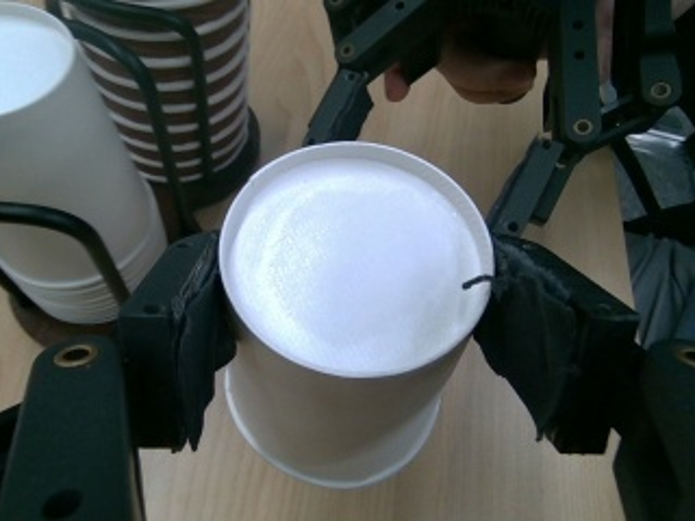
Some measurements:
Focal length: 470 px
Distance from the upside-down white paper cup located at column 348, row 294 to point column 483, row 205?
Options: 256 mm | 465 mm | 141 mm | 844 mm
256 mm
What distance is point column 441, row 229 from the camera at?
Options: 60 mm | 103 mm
103 mm
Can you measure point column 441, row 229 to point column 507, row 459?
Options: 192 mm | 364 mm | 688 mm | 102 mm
192 mm
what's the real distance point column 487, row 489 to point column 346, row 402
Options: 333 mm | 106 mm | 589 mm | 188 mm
188 mm
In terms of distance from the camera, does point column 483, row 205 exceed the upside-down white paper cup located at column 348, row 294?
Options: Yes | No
Yes
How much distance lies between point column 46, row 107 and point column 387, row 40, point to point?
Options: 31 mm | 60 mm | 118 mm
118 mm
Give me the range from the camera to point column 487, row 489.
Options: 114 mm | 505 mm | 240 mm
240 mm
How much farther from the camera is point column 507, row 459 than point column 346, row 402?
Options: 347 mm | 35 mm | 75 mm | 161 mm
161 mm
